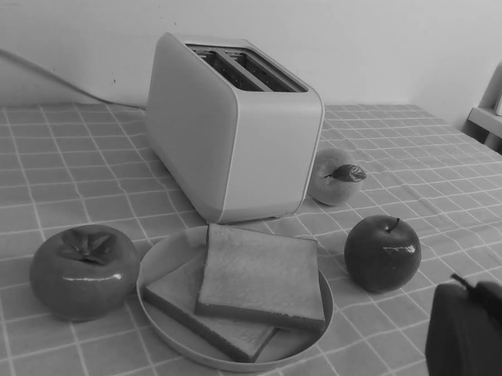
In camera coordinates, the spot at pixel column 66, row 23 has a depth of 733 millimeters.
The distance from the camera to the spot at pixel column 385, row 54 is 1068 millimeters.
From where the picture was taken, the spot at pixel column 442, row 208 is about 759 millimeters away.
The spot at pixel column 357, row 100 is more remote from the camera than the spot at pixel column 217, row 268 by 636 millimeters.
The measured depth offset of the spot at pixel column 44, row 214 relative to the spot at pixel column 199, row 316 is 100 millimeters.
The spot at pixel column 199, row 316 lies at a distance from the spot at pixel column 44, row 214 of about 212 millimeters.
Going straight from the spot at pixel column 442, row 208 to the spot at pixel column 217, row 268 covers 437 millimeters.
